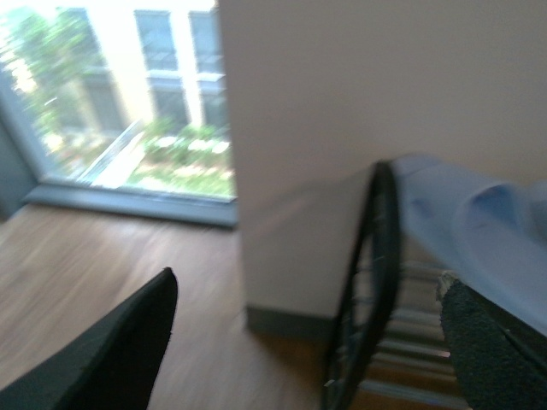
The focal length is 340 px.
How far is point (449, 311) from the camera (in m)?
0.095
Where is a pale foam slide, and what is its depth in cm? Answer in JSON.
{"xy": [462, 198], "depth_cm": 31.3}
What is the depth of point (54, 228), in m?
1.058
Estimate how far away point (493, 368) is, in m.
0.077
